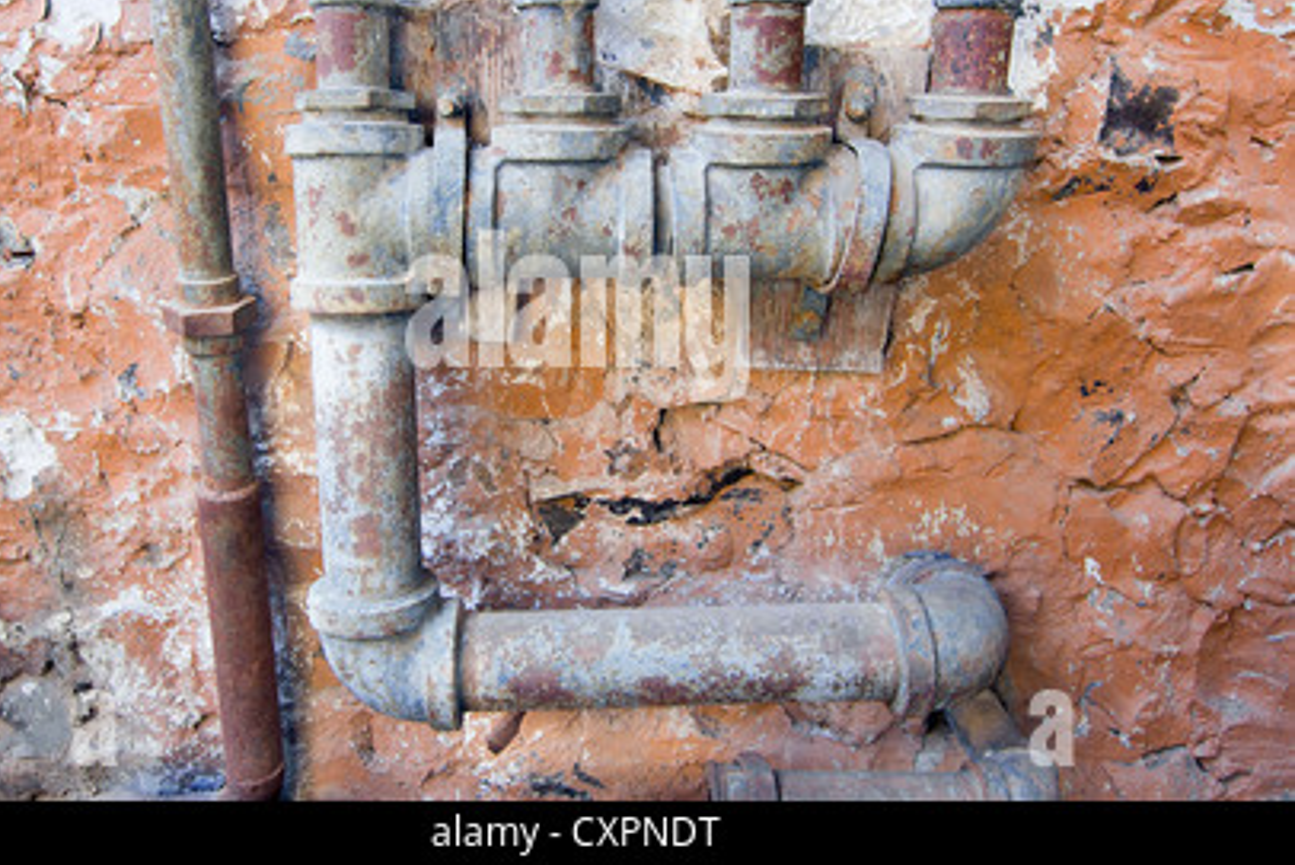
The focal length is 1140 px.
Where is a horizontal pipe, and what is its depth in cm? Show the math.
Pixel: (687, 652)
Opposite edges: (336, 665), (1006, 633)
Apparent size = sqrt((1006 - 336)**2 + (665 - 633)**2) = 671 px
Real size ~ 43.2 cm
Distance from the camera = focal length * real size / apparent size = 1140 * 43.2 / 671 = 73.4 cm
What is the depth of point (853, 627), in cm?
74.3
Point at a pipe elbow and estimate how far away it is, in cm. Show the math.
Pixel: (948, 189)
Opposite edges: (878, 279), (1003, 126)
Apparent size = sqrt((1003 - 878)**2 + (279 - 126)**2) = 198 px
Real size ~ 11.9 cm
Distance from the camera = focal length * real size / apparent size = 1140 * 11.9 / 198 = 68.5 cm
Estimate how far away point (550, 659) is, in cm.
73.3
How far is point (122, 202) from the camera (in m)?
0.779
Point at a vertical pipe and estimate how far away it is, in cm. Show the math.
Pixel: (368, 473)
Opposite edges: (358, 317), (377, 636)
Apparent size = sqrt((377 - 358)**2 + (636 - 317)**2) = 320 px
Real size ~ 20.2 cm
Distance from the camera = focal length * real size / apparent size = 1140 * 20.2 / 320 = 72.0 cm
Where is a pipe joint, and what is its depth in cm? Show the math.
Pixel: (942, 630)
Opposite edges: (936, 553), (945, 707)
Apparent size = sqrt((945 - 936)**2 + (707 - 553)**2) = 154 px
Real size ~ 10.0 cm
Distance from the camera = focal length * real size / apparent size = 1140 * 10.0 / 154 = 74.0 cm
